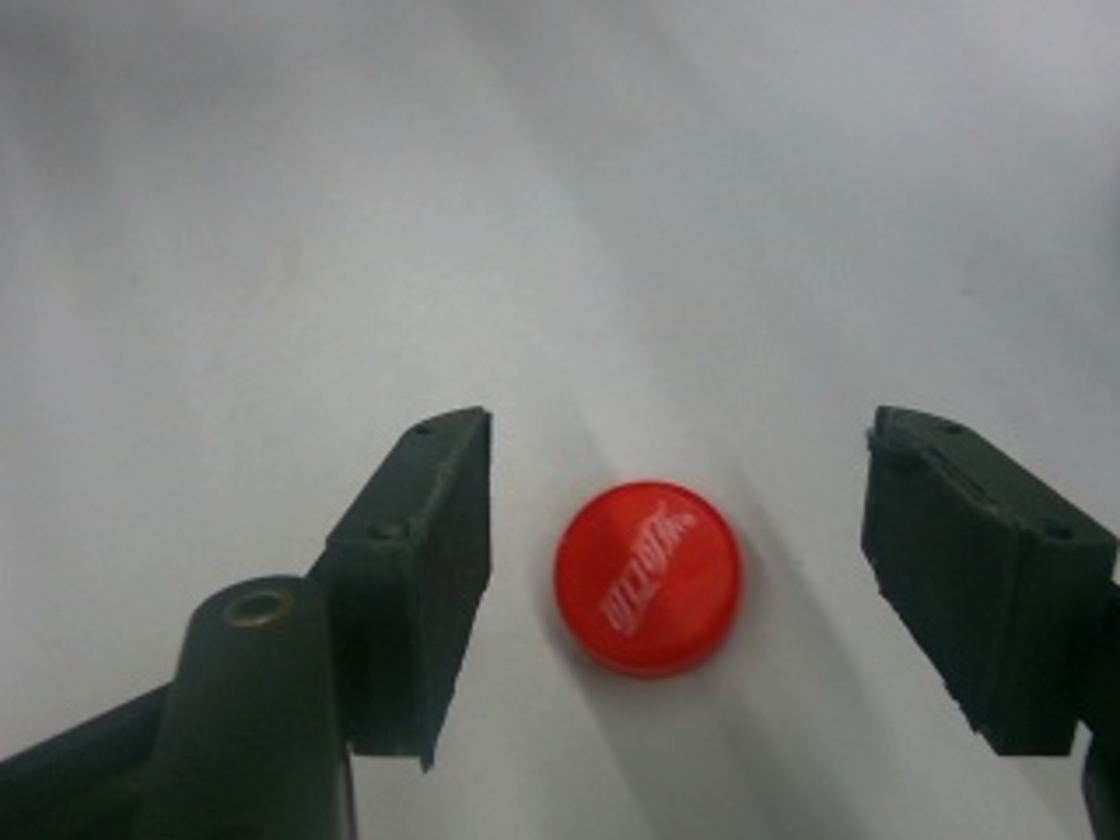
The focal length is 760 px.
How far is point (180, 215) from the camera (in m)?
0.163
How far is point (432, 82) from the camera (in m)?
0.170
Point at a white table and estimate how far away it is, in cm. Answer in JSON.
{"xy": [222, 264], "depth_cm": 15.7}
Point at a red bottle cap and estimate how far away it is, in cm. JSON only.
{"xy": [649, 575], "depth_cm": 11.4}
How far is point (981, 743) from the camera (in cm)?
11.1
